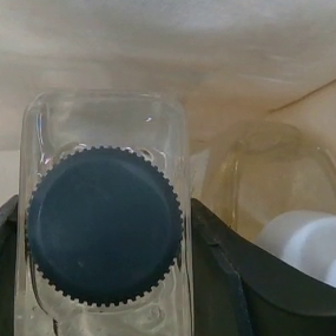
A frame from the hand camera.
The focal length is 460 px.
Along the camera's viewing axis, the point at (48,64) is 6.0in out.
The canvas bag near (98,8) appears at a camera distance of 4.4in.
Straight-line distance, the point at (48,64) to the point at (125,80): 1.1in.
